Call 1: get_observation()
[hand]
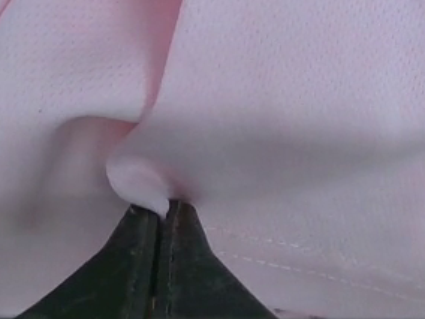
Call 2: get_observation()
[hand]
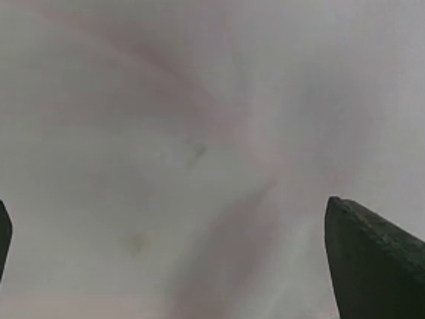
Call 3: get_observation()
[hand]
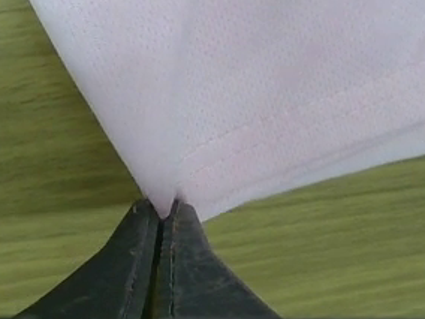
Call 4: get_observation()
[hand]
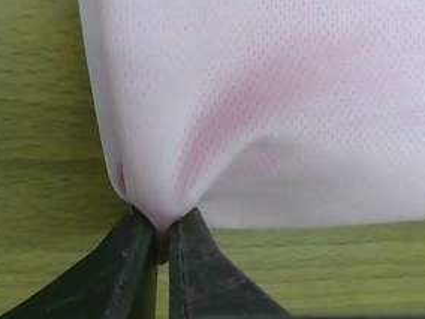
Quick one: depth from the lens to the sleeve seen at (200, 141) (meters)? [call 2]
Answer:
Approximately 0.207 m
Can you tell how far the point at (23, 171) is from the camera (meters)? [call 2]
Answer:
Approximately 0.206 m
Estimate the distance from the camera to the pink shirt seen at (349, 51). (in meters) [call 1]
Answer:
Approximately 0.124 m
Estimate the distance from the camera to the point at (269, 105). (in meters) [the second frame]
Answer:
Approximately 0.205 m
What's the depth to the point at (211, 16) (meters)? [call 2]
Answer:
Approximately 0.195 m
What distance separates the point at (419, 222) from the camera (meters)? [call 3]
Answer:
Approximately 0.185 m
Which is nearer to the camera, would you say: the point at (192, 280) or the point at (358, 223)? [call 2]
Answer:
The point at (358, 223)
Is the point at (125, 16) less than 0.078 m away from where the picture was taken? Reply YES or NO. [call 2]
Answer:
NO
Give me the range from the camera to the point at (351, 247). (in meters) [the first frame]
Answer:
Approximately 0.156 m
